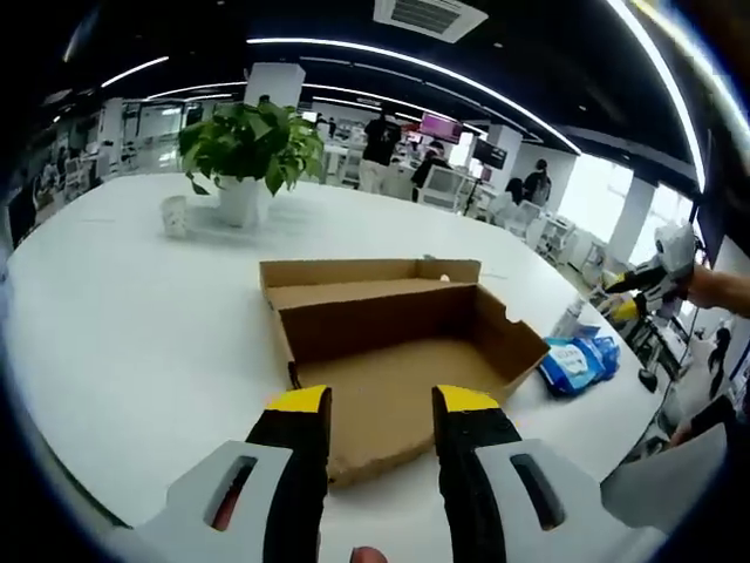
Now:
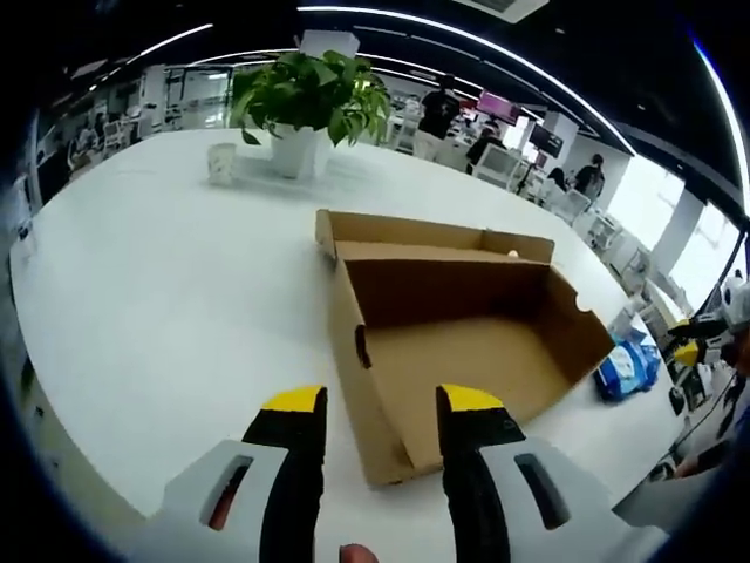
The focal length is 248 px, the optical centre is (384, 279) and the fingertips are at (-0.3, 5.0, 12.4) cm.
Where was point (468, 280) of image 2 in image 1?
[397, 311]
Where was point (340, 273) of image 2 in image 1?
[276, 321]
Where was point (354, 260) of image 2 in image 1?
[287, 309]
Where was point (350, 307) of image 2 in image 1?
[284, 349]
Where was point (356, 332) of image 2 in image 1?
[289, 368]
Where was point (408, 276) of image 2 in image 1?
[340, 314]
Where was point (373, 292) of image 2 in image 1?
[309, 331]
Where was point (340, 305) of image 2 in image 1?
[278, 346]
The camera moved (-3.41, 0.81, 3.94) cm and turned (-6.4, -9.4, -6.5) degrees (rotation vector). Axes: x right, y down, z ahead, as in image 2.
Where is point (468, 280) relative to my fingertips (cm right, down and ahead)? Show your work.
Same point in image 1: (397, 311)
Lens distortion: too large to triangulate
Estimated depth ≈ 25.7 cm
Right of the camera ≈ 9.0 cm
Down from the camera ≈ 0.2 cm
Offset = (right, down, depth) − fingertips = (9.0, 0.2, 25.7) − (-0.3, 5.0, 12.4) = (9.3, -4.8, 13.3) cm
Between the fingers? no
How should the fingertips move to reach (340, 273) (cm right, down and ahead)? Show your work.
Same point in image 1: (276, 321)
Lens distortion: too large to triangulate
Estimated depth ≈ 18.3 cm
Right of the camera = (x − centre x) × depth / focal length = (340 − 384) × 18.3 / 248 = -3.2 cm
Down from the camera = (y − centre y) × depth / focal length = (273 − 279) × 18.3 / 248 = -0.4 cm
Offset = (right, down, depth) − fingertips = (-3.2, -0.4, 18.3) − (-0.3, 5.0, 12.4) = (-2.9, -5.4, 5.9) cm
Between the fingers? no
